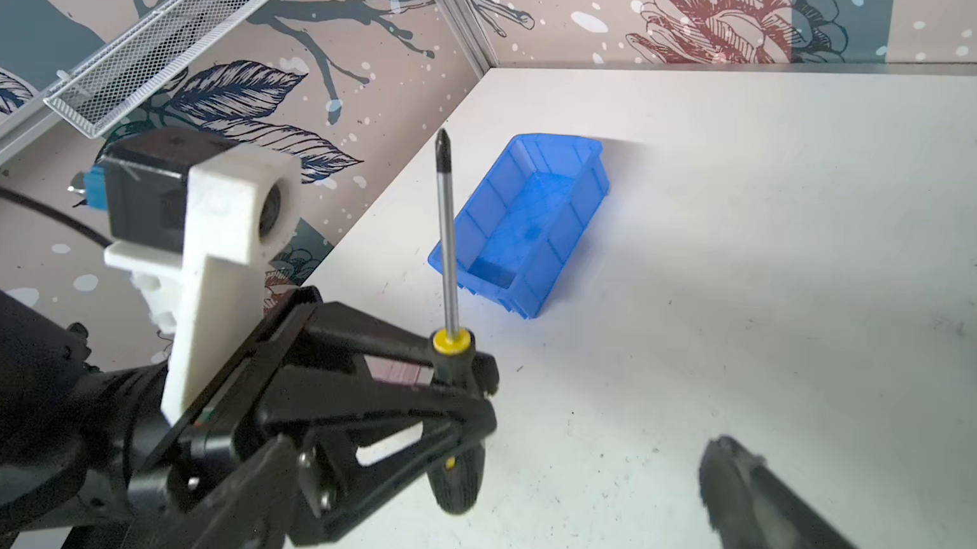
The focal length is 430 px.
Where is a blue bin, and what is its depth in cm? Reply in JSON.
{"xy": [527, 212], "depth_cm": 53.7}
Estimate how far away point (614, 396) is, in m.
0.357
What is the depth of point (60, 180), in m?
0.534
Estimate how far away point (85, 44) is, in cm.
52.5
